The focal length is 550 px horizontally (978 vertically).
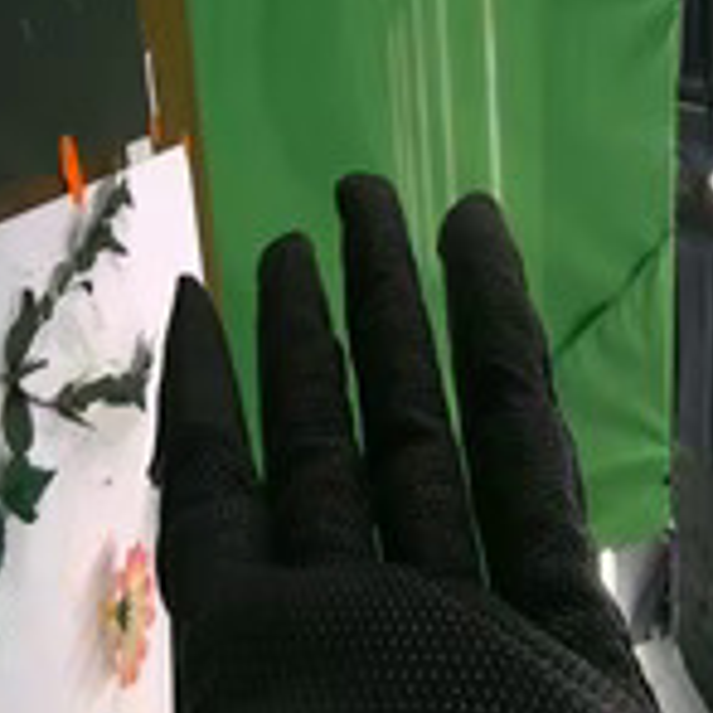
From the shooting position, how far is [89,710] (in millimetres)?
255

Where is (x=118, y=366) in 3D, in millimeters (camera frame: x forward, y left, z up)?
(306, 131, -3)

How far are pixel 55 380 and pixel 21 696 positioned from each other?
0.249ft

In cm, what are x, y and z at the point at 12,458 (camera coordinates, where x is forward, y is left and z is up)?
(21.6, 13.4, -2.2)

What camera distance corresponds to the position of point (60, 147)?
10.39 inches

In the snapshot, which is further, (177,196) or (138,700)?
(177,196)

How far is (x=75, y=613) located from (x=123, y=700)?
0.162 feet

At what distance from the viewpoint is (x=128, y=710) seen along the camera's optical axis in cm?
29.0

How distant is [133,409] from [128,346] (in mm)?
21

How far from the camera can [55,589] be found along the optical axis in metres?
0.237

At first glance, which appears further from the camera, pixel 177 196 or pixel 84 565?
pixel 177 196

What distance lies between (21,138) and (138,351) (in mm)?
109

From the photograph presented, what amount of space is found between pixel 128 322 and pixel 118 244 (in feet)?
0.084

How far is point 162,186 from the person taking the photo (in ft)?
1.279

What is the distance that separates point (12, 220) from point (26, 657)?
0.098 meters

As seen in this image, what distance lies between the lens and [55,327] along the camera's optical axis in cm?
25.1

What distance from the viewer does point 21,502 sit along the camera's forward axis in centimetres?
21.9

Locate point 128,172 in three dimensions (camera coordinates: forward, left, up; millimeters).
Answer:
(336, 139, 63)

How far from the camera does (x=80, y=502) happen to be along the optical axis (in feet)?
0.852

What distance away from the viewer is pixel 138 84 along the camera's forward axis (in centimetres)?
36.1
